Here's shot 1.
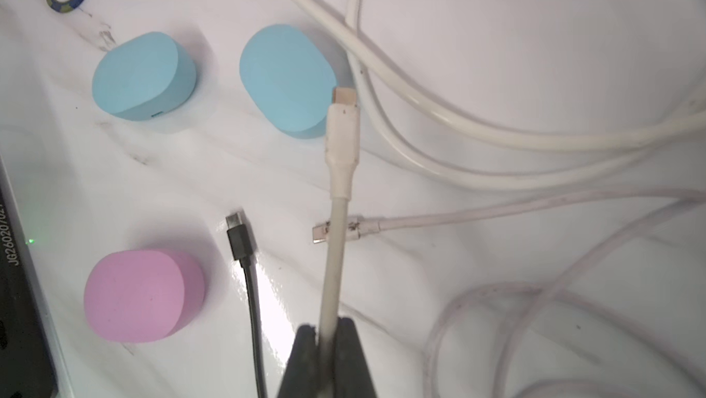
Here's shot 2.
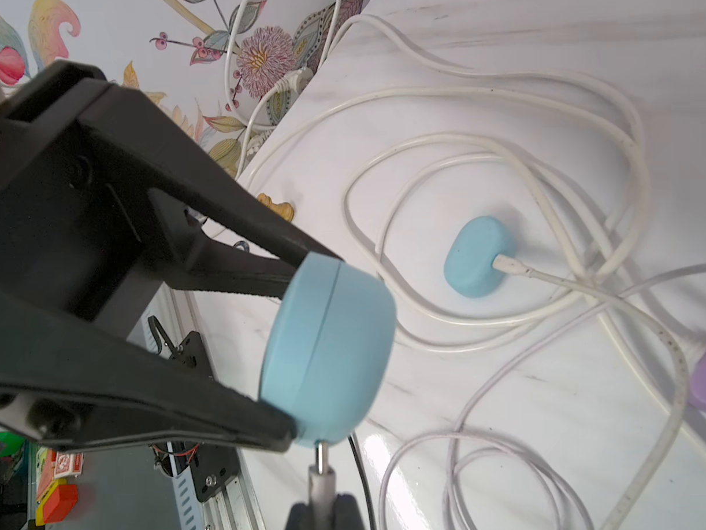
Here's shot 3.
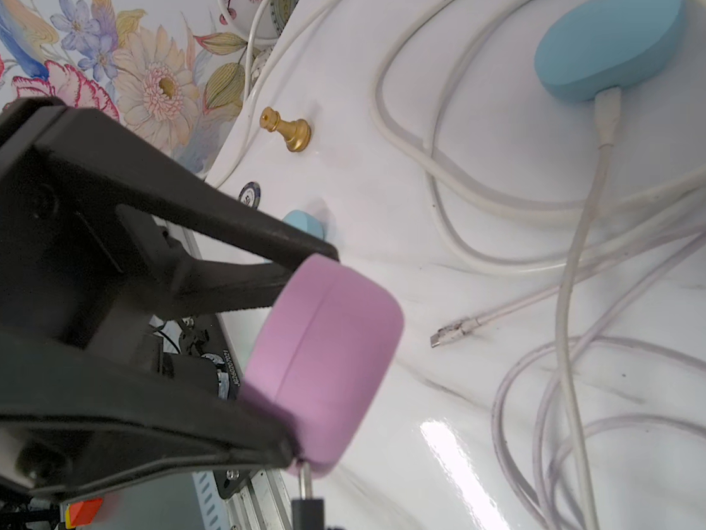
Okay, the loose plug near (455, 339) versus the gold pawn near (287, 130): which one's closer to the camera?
loose plug
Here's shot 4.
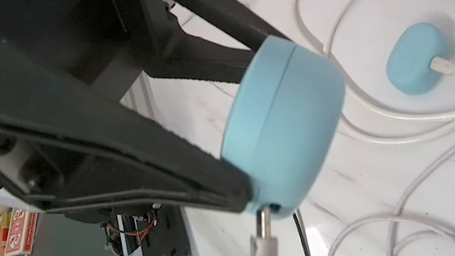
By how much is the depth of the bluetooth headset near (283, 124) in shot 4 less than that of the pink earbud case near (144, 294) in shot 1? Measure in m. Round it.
0.08
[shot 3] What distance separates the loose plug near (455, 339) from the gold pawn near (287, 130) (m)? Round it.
0.25
